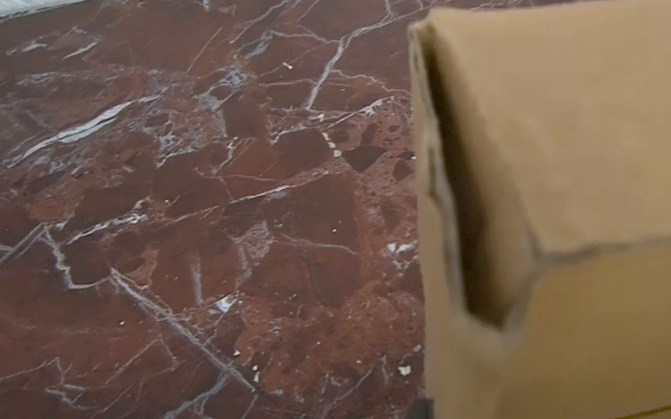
Operator: The spot at (117, 307) and the spot at (440, 48): which is further from the camera?
Robot: the spot at (117, 307)
Operator: How far is the spot at (33, 404) from where the picture was taken, in centimeters?
Robot: 36.1cm
Operator: Kindly provide the distance between the spot at (117, 307) and the spot at (59, 348). I need it in centimeters.
Robot: 3.6cm
Operator: For the spot at (235, 412) and the spot at (353, 23), whose distance to the camera is larger?
Robot: the spot at (353, 23)
Operator: How far away does the spot at (59, 348) sit from the point where this was shot, in centimeters?
Robot: 37.6cm
Operator: Camera distance of the spot at (201, 182), in centimeters?
Robot: 41.5cm
